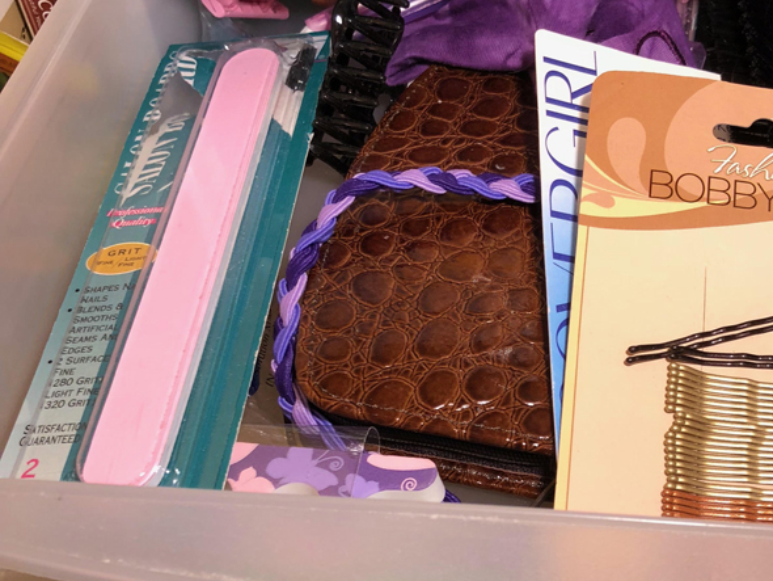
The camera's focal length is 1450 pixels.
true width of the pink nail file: 0.018 meters
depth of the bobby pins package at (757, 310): 0.394 meters
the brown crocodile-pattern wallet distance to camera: 0.425 meters
